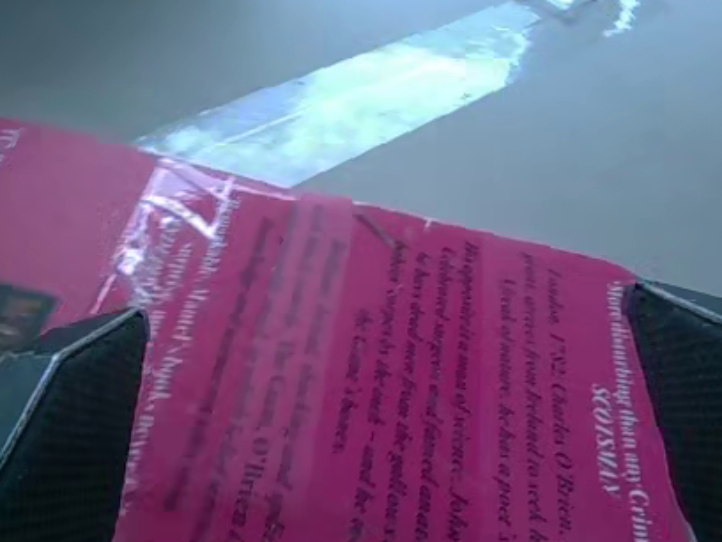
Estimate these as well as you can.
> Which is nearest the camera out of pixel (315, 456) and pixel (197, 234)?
pixel (315, 456)
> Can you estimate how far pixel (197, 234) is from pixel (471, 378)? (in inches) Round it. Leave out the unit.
3
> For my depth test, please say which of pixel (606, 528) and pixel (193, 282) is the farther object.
pixel (193, 282)
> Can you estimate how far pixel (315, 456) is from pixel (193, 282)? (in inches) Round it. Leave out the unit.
2
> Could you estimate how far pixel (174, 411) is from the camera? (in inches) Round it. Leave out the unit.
5
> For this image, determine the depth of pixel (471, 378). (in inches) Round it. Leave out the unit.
6
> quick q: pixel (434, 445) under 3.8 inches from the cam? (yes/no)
no
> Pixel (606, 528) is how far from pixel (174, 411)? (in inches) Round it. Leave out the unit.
3
